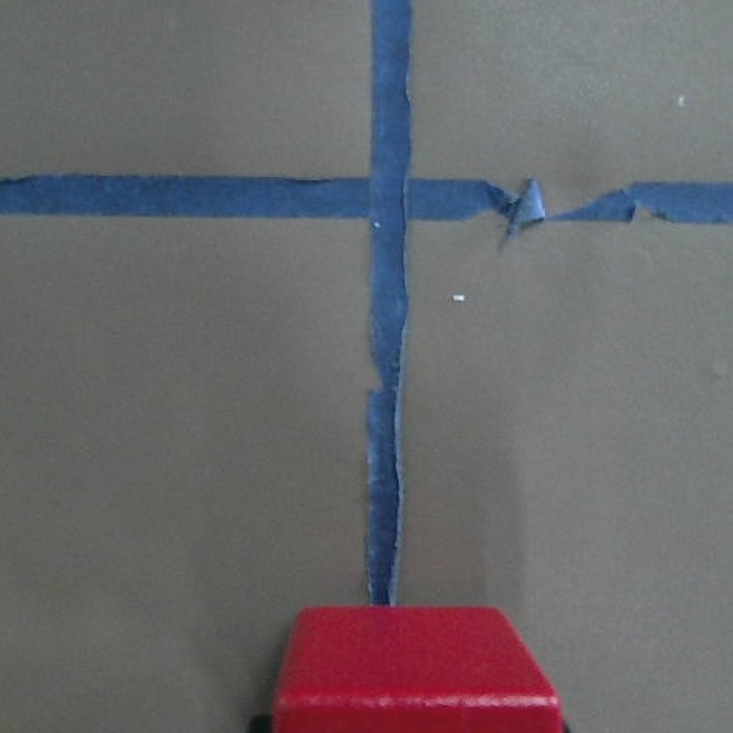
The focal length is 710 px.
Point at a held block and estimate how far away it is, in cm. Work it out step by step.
Position in the image: (416, 665)
Opposite edges: (281, 669), (541, 669)
Span in the image = 541 − 281 = 260 px
Actual span ≈ 5.0 cm
Distance from the camera = focal length × actual span / span in the image = 710 × 5.0 / 260 = 13.7 cm
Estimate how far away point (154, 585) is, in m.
0.178
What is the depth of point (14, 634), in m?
0.179
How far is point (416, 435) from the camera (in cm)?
17.8
